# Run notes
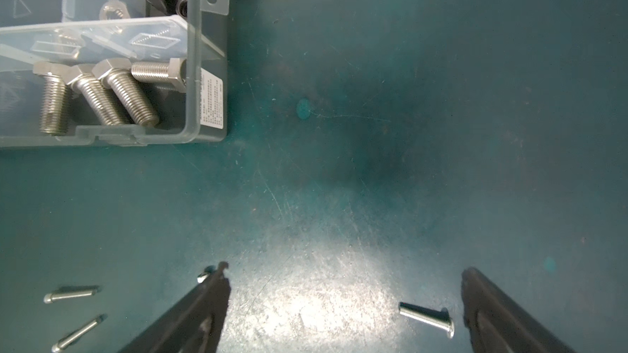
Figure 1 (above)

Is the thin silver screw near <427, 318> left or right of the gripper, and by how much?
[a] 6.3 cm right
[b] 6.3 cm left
a

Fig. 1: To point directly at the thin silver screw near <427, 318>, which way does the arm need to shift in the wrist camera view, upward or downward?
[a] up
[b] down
b

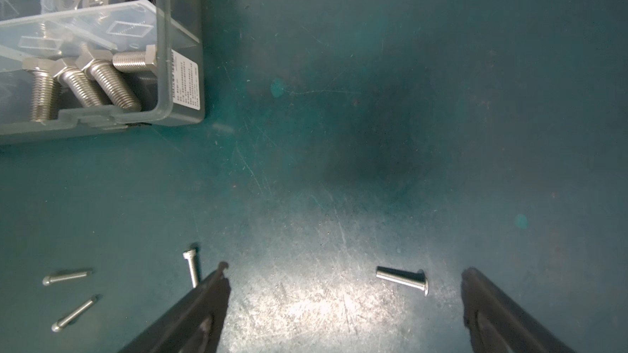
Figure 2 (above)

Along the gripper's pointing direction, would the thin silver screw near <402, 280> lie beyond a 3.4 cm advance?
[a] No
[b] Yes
b

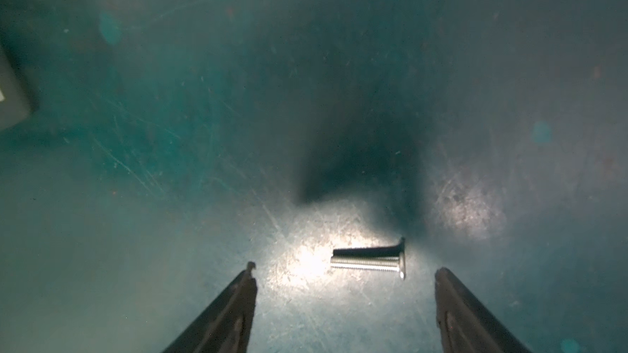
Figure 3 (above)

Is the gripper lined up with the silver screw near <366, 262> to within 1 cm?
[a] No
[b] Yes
a

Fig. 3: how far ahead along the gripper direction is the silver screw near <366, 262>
2.4 cm

